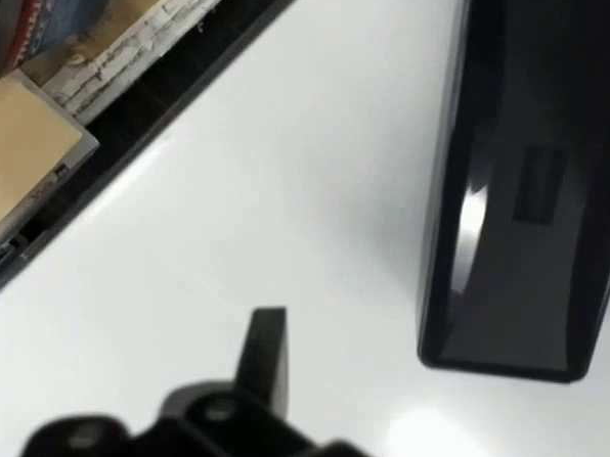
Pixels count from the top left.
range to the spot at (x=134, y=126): 1.309 m
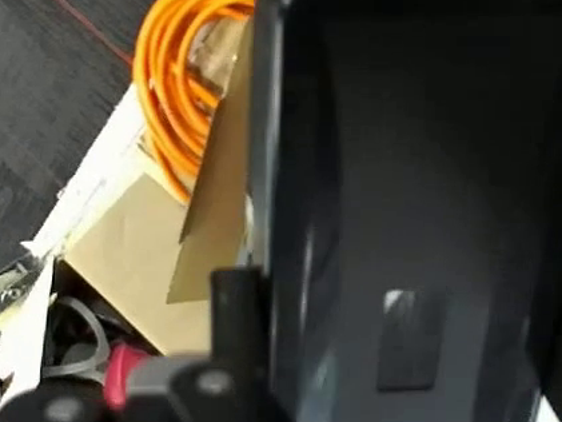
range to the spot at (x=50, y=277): 1.297 m
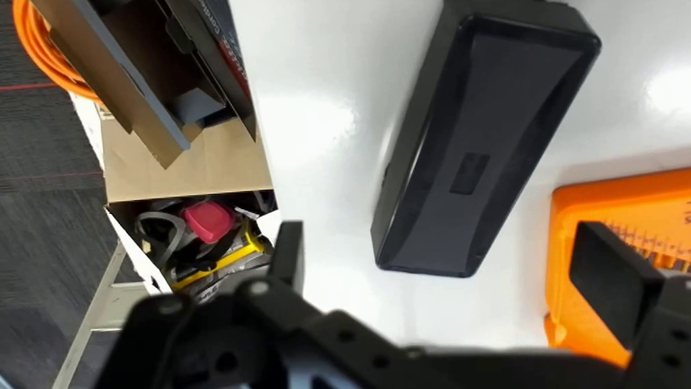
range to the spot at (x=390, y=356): 0.087 m
